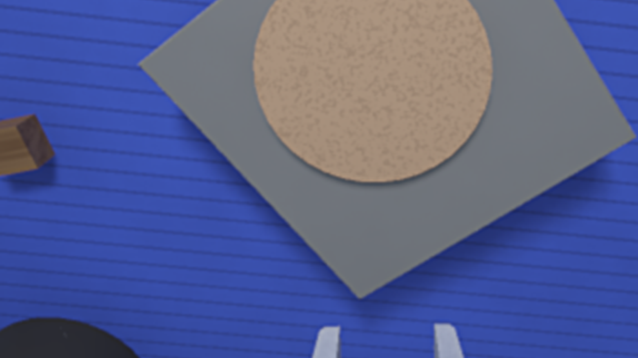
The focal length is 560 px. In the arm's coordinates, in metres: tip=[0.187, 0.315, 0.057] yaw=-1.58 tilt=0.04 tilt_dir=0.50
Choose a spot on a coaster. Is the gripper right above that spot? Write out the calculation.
Coaster: at (373, 68)
Spot straight below the gripper: (389, 117)
Gap right in the picture: about -0.006 m
Gap up in the picture: about 0.019 m
Picture right, in the arm's axes = (cos(yaw), sin(yaw)) = (cos(-1.58), sin(-1.58)) = (-0.009, -1.000)
Picture up, in the arm's axes = (-sin(yaw), cos(yaw)) = (1.000, -0.009)
Move = gap right * picture right + gap up * picture up = -0.006 * (-0.009, -1.000) + 0.019 * (1.000, -0.009) = (0.019, 0.006) m
Target = tip + move = (0.187, 0.315) + (0.019, 0.006) = (0.206, 0.321) m
Length of the move = sqrt(0.019^2 + 0.006^2) = 0.01992 m
Lined up (within 0.02 m)? 0.01992 < 0.02, so yes
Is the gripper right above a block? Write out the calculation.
Block: at (13, 146)
Spot straight below the gripper: (389, 117)
Gap right in the picture: about -0.166 m
Gap up in the picture: about -0.026 m
Picture right, in the arm's axes = (cos(yaw), sin(yaw)) = (cos(-1.58), sin(-1.58)) = (-0.009, -1.000)
Picture up, in the arm's axes = (-sin(yaw), cos(yaw)) = (1.000, -0.009)
Move = gap right * picture right + gap up * picture up = -0.166 * (-0.009, -1.000) + (-0.026) * (1.000, -0.009) = (-0.025, 0.166) m
Target = tip + move = (0.187, 0.315) + (-0.025, 0.166) = (0.162, 0.481) m
Length of the move = sqrt((-0.025)^2 + 0.166^2) = 0.168 m
Lined up (within 0.02 m)? 0.168 >= 0.02, so no
